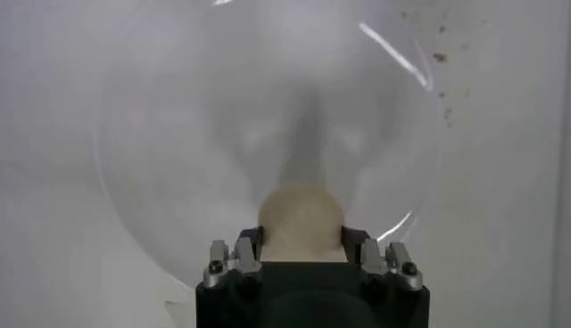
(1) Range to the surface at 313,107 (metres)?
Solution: about 0.289 m
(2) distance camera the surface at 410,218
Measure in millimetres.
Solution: about 301 mm
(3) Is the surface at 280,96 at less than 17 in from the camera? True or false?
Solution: true
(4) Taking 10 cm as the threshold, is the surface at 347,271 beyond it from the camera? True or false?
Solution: true
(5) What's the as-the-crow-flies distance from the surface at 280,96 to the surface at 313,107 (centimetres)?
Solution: about 3.4 cm
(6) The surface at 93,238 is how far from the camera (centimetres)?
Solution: about 27.4 cm
